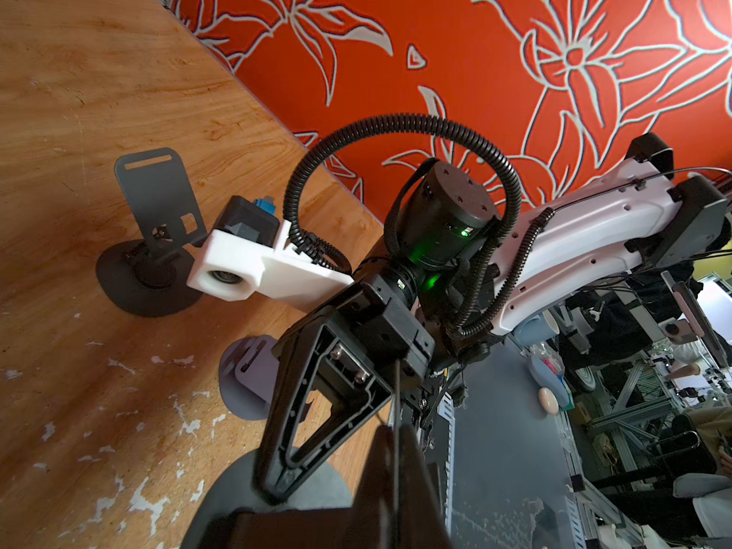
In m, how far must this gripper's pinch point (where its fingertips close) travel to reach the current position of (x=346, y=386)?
0.106

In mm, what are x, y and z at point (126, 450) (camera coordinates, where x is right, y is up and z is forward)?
(-176, -123, 252)

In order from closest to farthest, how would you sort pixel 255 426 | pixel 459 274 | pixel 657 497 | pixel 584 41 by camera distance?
pixel 459 274 < pixel 255 426 < pixel 584 41 < pixel 657 497

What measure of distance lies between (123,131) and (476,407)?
2.140 ft

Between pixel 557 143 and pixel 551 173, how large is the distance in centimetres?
5.7

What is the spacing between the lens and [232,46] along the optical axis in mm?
662

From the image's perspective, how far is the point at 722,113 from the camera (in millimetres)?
466

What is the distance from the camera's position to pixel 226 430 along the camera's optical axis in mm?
298

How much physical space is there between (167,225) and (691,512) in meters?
1.709

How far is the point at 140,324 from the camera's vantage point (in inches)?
11.80

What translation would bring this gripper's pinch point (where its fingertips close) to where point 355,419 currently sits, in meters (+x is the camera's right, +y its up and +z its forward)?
(-0.015, -0.035, 0.095)

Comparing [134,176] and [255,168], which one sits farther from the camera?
[255,168]

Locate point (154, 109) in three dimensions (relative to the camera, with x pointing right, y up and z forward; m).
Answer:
(-0.282, 0.209, 0.440)

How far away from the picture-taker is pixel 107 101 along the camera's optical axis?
15.76 inches

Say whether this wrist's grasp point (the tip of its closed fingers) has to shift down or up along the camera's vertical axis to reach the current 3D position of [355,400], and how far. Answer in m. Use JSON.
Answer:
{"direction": "down", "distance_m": 0.027}

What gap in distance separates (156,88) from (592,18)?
2.244ft

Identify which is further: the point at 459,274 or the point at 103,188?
the point at 103,188

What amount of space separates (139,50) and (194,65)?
0.267 feet

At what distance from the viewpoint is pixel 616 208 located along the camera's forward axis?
10.98 inches

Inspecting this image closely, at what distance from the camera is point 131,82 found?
43.9cm

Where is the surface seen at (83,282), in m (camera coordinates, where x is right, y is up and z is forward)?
(-0.240, -0.006, 0.290)

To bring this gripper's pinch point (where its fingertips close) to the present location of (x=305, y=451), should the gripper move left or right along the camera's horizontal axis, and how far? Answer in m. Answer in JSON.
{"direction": "left", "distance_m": 0.040}

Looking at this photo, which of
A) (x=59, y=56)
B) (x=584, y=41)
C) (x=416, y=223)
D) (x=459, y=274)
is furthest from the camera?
(x=584, y=41)

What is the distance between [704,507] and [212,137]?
172.0 centimetres

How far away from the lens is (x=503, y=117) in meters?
0.576

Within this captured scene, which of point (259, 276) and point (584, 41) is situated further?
point (584, 41)

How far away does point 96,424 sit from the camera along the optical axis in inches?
9.83
